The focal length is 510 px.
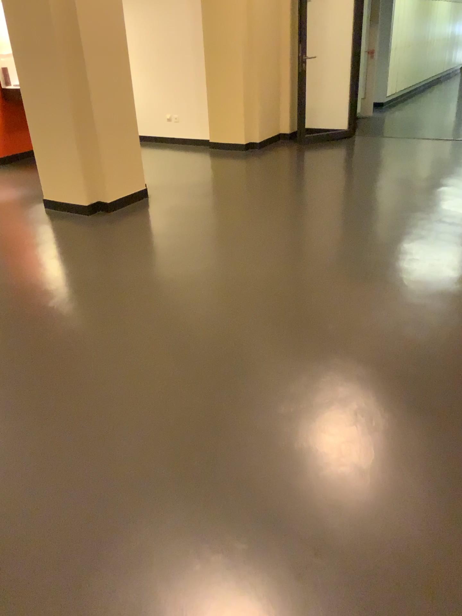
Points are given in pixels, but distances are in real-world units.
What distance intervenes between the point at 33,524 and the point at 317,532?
925 mm

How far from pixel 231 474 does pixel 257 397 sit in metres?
0.45

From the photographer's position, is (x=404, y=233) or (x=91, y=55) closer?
(x=404, y=233)

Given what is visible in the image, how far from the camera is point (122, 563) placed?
153 cm

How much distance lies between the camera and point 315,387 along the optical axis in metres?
2.24

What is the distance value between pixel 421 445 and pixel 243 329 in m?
1.11

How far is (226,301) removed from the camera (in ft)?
9.91

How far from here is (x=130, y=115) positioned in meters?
4.62

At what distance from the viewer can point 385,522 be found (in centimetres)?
162

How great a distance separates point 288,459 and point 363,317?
3.73 ft

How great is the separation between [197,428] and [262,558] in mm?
624

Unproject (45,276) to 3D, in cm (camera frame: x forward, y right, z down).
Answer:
(345, -125, -17)

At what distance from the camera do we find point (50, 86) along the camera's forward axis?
13.7ft

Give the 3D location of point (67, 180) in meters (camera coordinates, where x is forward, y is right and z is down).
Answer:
(4.56, -1.46, -1.09)

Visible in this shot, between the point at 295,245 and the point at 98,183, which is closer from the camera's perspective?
the point at 295,245

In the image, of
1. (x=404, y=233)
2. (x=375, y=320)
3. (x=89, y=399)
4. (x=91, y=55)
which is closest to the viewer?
(x=89, y=399)

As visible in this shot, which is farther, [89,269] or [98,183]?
[98,183]

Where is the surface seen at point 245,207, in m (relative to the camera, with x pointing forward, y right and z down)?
(4.58, 0.14, -0.85)

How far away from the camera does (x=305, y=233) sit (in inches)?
155

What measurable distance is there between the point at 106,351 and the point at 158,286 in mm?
752

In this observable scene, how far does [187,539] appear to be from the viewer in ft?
5.23

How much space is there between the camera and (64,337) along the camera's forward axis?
2.74 m

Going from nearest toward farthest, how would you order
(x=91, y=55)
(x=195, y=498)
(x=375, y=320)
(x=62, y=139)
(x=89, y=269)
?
1. (x=195, y=498)
2. (x=375, y=320)
3. (x=89, y=269)
4. (x=91, y=55)
5. (x=62, y=139)
